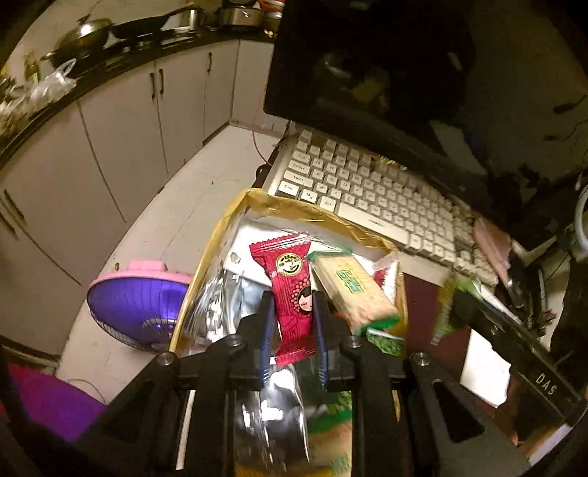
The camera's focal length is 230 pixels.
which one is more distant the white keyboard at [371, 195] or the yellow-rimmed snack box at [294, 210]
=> white keyboard
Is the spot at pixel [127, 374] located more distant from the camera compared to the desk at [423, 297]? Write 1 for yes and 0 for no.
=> 1
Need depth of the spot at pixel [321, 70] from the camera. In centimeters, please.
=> 22.5
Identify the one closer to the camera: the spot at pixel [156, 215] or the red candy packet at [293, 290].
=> red candy packet at [293, 290]
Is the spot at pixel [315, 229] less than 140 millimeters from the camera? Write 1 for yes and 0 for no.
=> 0
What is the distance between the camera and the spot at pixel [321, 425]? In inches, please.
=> 5.2
